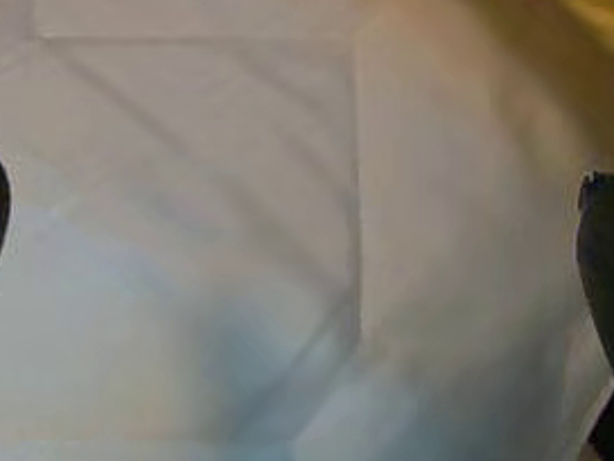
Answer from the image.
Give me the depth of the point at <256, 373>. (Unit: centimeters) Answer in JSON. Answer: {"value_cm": 25.4}
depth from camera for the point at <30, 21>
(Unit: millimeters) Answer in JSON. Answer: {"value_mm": 272}
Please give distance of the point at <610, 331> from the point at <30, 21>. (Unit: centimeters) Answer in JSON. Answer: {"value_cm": 22.2}
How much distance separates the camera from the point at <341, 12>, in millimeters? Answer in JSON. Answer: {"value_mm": 279}
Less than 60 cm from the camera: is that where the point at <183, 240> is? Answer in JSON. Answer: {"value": true}
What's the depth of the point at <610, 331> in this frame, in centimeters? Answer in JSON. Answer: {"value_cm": 9.8}
